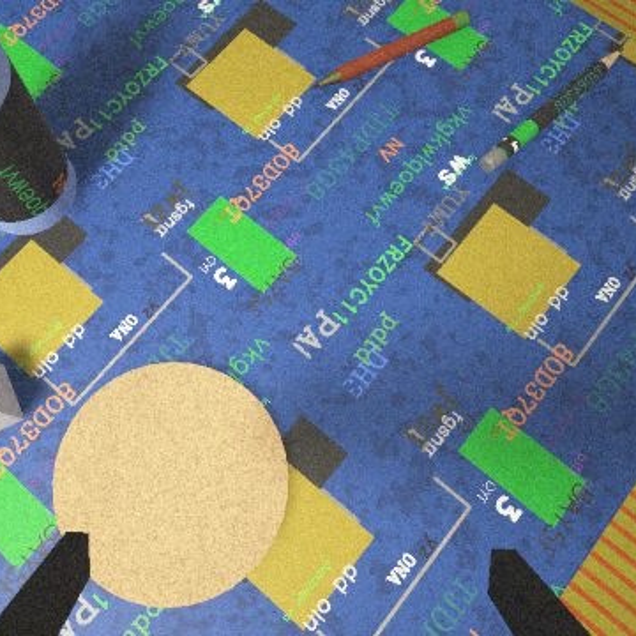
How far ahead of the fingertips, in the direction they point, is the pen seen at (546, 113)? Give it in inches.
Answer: ~6.9 in
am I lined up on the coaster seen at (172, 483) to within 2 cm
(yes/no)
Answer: No
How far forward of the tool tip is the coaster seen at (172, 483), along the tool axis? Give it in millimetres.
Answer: ~107 mm
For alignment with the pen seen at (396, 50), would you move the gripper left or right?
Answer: Right
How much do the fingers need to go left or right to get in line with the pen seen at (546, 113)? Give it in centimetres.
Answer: 13.4 cm to the right
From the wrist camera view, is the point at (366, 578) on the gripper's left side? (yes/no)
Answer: No
